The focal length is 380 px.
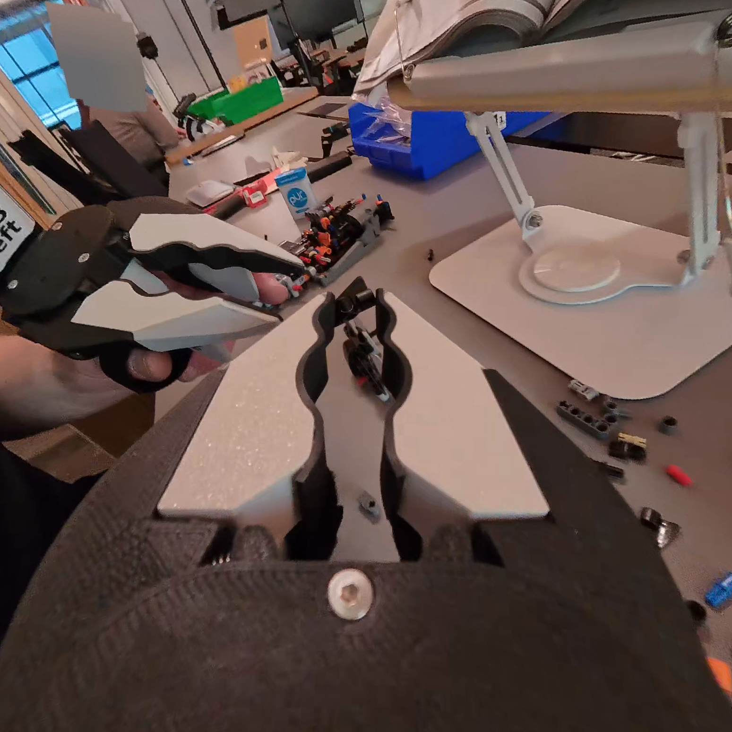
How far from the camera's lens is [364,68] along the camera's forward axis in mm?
336

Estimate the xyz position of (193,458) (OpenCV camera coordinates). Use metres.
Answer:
(-0.033, 0.017, 0.072)

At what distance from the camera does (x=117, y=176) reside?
35.57 inches

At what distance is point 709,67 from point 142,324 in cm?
24.2

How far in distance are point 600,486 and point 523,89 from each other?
0.22 m

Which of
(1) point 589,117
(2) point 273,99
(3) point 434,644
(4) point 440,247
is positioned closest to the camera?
(3) point 434,644

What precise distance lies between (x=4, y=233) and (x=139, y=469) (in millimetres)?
204

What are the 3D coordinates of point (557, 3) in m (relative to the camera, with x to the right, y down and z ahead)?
(0.087, -0.166, 0.161)

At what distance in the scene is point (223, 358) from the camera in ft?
0.68

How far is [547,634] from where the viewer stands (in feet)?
0.17

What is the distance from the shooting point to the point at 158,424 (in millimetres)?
79

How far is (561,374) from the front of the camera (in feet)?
0.87

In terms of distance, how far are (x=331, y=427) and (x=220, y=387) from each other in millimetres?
211

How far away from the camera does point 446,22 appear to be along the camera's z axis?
0.20 m

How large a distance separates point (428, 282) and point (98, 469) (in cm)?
165.9

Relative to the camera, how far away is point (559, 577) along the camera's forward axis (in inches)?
2.33

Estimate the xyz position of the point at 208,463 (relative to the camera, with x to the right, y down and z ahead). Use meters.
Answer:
(-0.030, 0.017, 0.072)

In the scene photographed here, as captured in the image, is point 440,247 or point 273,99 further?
point 273,99

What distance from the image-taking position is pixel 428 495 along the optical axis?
0.231ft

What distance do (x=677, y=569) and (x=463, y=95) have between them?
0.28 meters

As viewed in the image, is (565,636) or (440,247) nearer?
(565,636)

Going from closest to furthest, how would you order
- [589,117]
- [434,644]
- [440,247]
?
[434,644], [440,247], [589,117]
